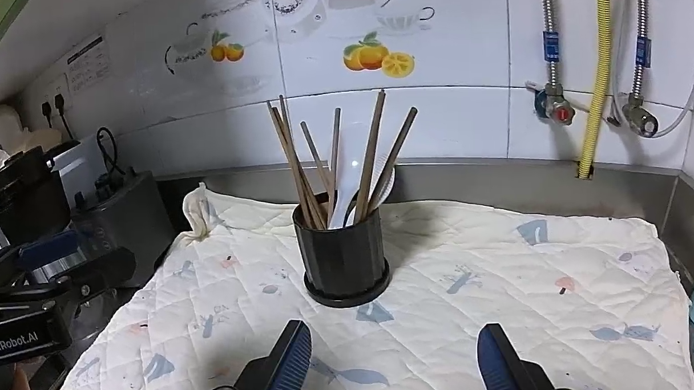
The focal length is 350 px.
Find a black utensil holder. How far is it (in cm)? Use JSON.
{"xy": [347, 271], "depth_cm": 39.9}
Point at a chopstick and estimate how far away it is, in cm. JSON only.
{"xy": [376, 202], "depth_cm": 38.9}
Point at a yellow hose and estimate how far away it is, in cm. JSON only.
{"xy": [588, 158], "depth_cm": 45.3}
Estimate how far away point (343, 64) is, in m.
0.455
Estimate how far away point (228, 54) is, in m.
0.459
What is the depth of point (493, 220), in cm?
49.5
